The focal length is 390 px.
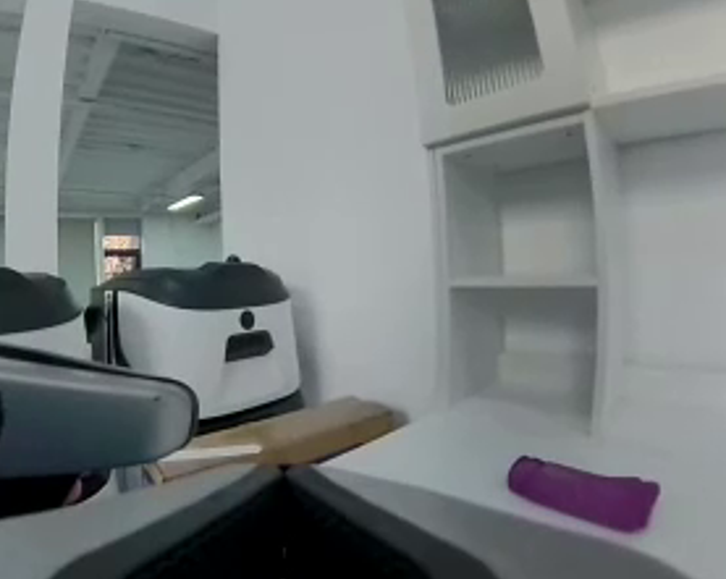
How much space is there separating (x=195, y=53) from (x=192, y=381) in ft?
6.461

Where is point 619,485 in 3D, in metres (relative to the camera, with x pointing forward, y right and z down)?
(0.397, 0.293, 0.218)

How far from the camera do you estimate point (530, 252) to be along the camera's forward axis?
842 mm

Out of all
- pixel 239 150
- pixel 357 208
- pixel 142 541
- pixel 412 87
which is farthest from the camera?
pixel 239 150

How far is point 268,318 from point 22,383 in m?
1.030

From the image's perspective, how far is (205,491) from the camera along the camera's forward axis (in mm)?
85

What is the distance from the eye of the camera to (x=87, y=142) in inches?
125.37

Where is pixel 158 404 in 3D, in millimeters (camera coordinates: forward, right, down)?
(107, -61, 36)

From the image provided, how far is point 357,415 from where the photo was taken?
967 mm

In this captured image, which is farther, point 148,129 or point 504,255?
point 148,129

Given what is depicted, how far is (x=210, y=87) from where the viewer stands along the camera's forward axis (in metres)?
2.605

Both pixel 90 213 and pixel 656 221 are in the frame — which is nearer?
pixel 656 221

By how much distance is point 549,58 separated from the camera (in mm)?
532

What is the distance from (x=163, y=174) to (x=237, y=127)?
277.3 cm

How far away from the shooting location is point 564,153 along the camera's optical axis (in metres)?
0.689

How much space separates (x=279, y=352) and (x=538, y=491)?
2.727 ft

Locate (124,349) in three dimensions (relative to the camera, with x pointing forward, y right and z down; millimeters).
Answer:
(939, -634, 171)

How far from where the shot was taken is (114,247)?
12.185 ft

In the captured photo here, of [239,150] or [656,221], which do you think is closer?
[656,221]

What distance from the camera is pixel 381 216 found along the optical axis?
1.089 metres

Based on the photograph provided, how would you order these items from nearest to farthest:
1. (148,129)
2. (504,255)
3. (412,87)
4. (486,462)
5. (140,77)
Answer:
(486,462) → (504,255) → (412,87) → (140,77) → (148,129)

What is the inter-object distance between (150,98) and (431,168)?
2.871m

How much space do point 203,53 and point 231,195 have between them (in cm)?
99.8
